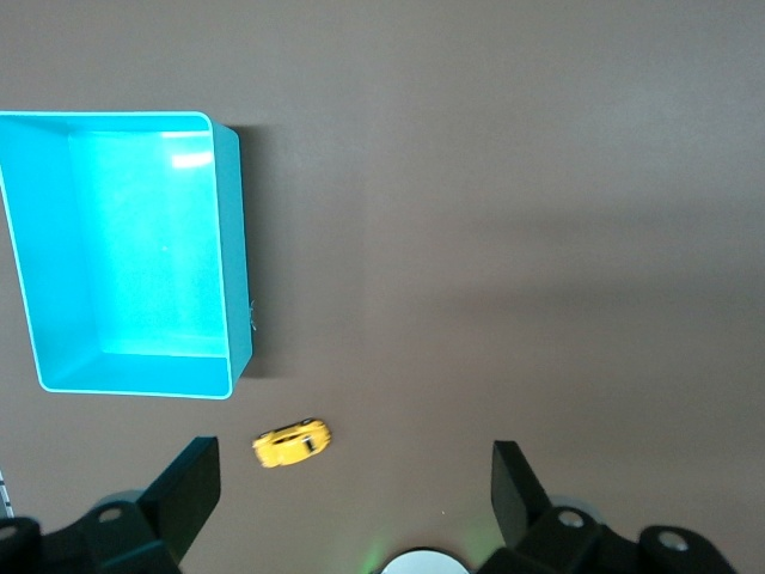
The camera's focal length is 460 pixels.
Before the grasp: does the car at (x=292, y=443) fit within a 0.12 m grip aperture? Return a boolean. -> True
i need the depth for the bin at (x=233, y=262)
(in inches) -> 21.9 in
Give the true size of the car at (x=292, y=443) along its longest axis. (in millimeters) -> 111 mm
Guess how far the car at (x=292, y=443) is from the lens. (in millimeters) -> 653 mm
